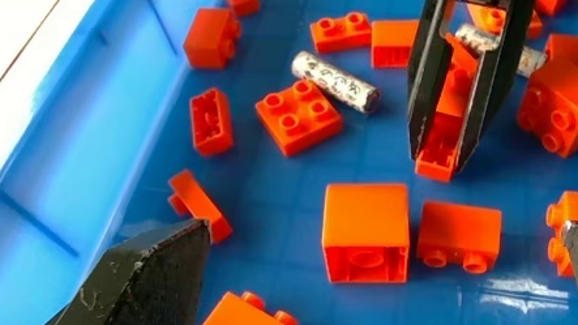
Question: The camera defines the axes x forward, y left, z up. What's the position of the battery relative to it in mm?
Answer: (238, 2, 54)

